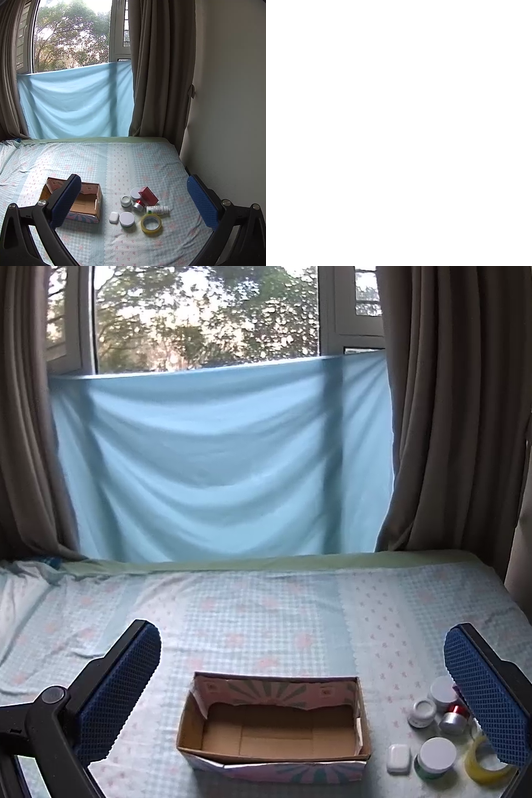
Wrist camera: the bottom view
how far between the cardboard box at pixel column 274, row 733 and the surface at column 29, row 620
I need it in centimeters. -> about 81.6 cm
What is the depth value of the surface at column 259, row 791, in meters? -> about 0.450 m
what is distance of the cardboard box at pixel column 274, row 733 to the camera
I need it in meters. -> about 0.553 m
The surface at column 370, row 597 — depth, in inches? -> about 33.9 in
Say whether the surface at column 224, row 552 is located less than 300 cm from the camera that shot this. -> yep
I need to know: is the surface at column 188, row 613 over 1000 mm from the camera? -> nope
